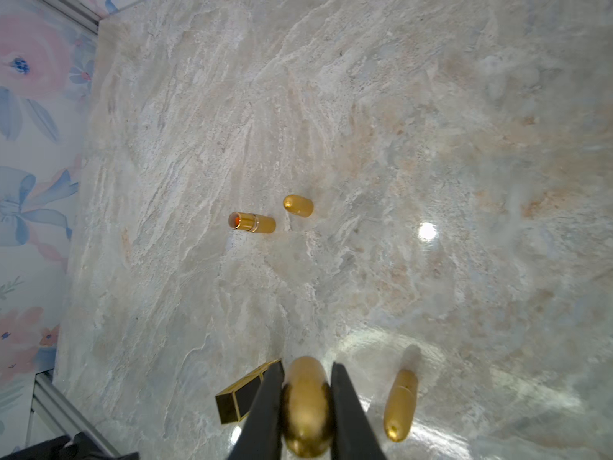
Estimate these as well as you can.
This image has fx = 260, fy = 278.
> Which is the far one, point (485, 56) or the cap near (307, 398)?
point (485, 56)
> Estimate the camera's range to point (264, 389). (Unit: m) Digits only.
0.079
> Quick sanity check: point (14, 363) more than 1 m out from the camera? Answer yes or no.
no
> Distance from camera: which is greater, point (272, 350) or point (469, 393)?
point (272, 350)
